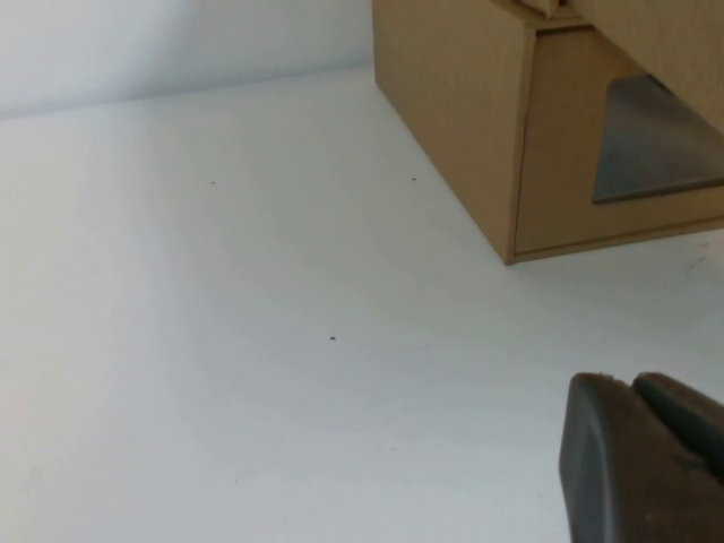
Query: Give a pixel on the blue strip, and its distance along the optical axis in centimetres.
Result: I can't see the blue strip here.
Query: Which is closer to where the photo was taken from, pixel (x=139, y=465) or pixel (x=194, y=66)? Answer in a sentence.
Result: Pixel (x=139, y=465) sits closer.
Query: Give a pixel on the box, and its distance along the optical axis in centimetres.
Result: (x=453, y=102), 46.8 cm
